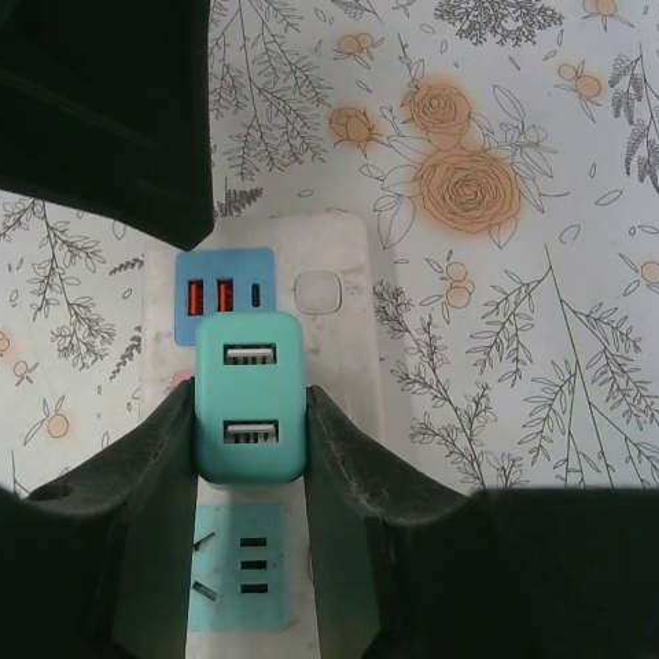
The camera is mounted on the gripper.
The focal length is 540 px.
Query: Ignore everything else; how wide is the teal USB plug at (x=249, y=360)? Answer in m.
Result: Approximately 0.025 m.
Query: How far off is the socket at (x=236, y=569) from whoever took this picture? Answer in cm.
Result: Its depth is about 15.5 cm.
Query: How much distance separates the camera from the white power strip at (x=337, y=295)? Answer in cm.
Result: It's 18.0 cm away.
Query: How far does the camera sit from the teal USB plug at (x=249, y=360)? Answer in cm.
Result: 12.7 cm from the camera.
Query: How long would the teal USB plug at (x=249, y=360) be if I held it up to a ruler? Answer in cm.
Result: 3.9 cm or so.
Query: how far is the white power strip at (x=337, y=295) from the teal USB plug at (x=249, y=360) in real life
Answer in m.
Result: I get 0.063 m.
